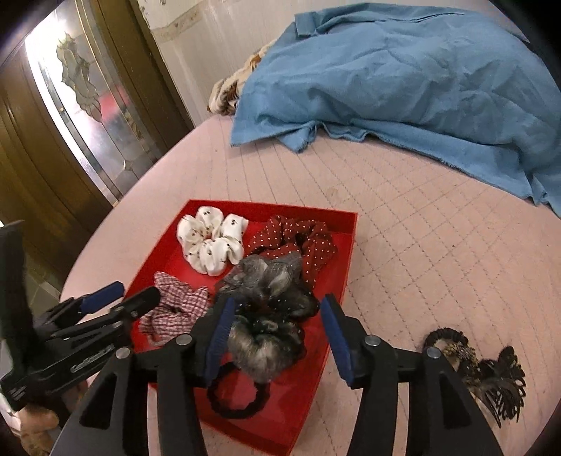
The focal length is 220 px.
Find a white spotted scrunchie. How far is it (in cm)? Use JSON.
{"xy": [209, 238], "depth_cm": 25.6}
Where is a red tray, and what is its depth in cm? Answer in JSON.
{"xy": [281, 415], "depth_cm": 13.8}
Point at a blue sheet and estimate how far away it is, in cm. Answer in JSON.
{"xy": [396, 92], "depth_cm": 27.3}
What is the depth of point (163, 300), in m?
0.201
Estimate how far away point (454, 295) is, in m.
0.161
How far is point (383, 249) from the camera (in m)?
0.218
